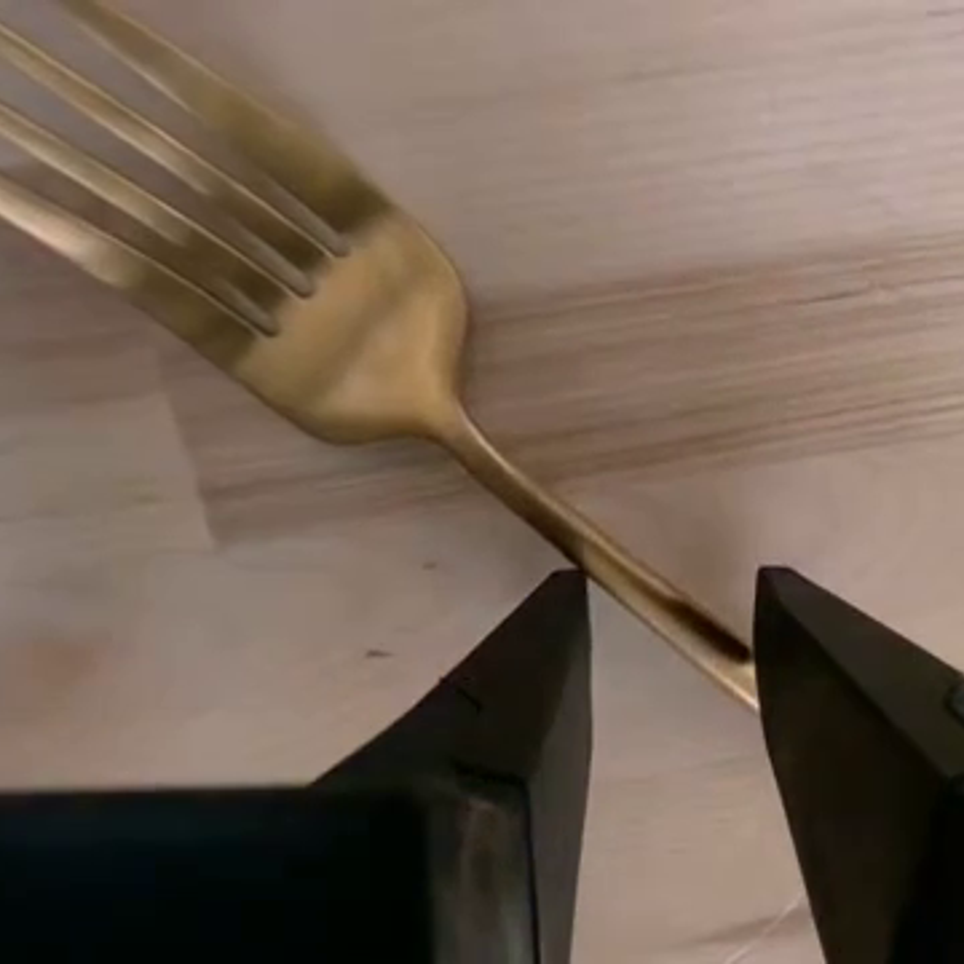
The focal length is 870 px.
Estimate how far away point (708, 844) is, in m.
0.134
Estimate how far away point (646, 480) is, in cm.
11.3
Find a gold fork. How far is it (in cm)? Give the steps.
Pixel: (301, 282)
Opposite edges: (258, 395), (387, 202)
Span in pixels = √((387 - 258)² + (395 - 202)²) = 232 px
Physical span ≈ 2.8 cm
Depth = focal length · physical span / span in pixels = 870 · 2.8 / 232 = 10.5 cm
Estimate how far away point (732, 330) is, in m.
0.108
